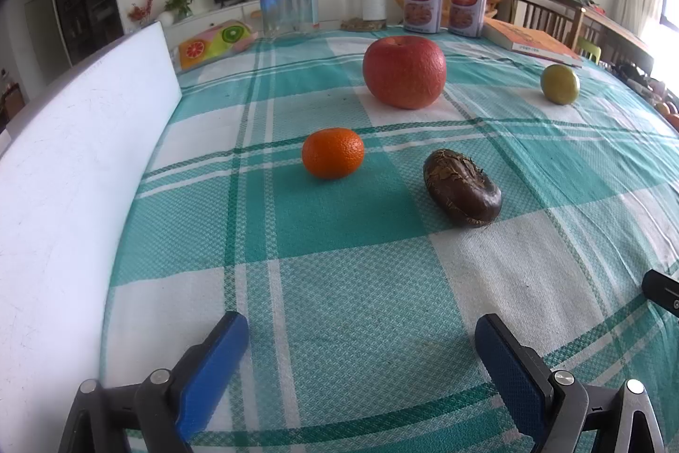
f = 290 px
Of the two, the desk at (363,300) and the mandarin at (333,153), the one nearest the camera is the desk.
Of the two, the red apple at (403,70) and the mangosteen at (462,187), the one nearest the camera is the mangosteen.
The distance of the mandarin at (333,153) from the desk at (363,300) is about 78 millimetres.
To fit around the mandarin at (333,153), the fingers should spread 35 millimetres.
